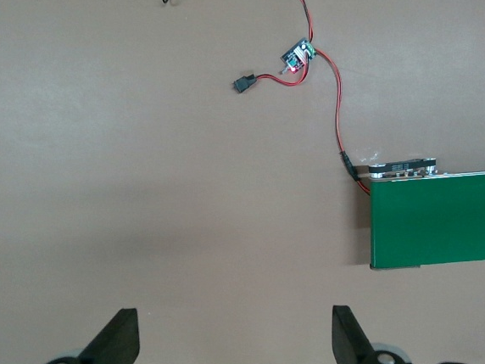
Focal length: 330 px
grip width for the small circuit board at (301,53): 4 cm
camera range to the small circuit board at (301,53): 54 cm
the small circuit board at (301,53) estimated length: 6 cm
